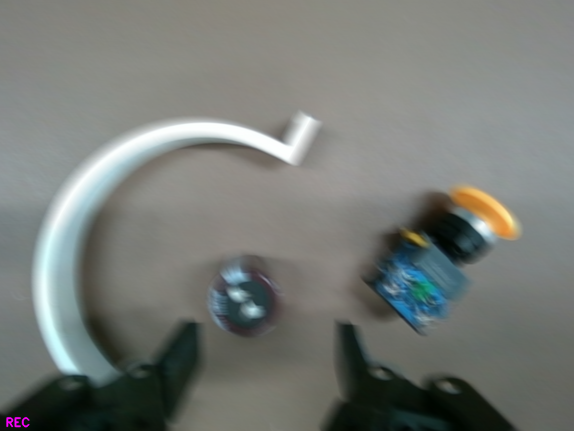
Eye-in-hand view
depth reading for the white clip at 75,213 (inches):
6.5
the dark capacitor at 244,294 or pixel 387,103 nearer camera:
dark capacitor at 244,294
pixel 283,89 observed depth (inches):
7.6
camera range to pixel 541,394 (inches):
8.7
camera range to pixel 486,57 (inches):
8.1
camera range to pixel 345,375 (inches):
5.3
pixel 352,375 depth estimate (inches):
4.8
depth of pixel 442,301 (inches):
7.1
